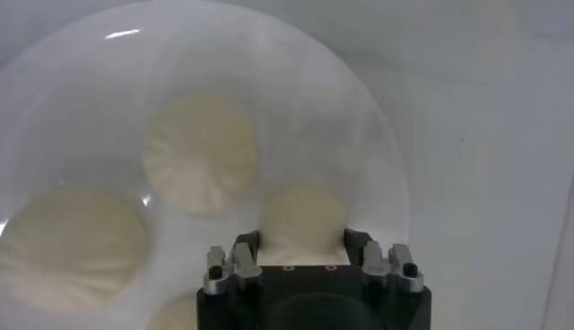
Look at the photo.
**Which is at less depth: the surface at (x=456, y=147) or the surface at (x=77, y=15)?**
the surface at (x=77, y=15)

**i need the depth for the surface at (x=528, y=218)**
0.297 m

**How far into the scene is the surface at (x=115, y=212), counting from the camera?**
0.206 m

